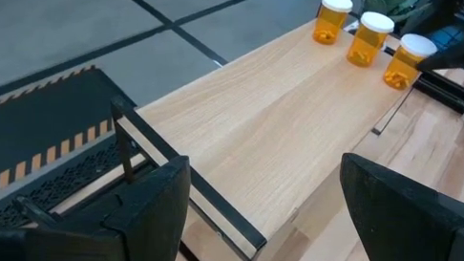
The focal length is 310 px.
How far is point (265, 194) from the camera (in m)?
0.29
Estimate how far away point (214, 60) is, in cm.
201.7
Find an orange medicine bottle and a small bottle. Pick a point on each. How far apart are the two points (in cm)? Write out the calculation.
Orange medicine bottle: pixel (417, 48), depth: about 40.0 cm
Small bottle: pixel (377, 26), depth: about 41.9 cm
Offset across the image: about 5.5 cm
Depth offset = 41.9 - 40.0 = 1.9 cm
Straight-line distance = sqrt(offset across the image^2 + depth offset^2) = sqrt(5.5^2 + 1.9^2) = 5.8 cm
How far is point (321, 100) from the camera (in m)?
0.40
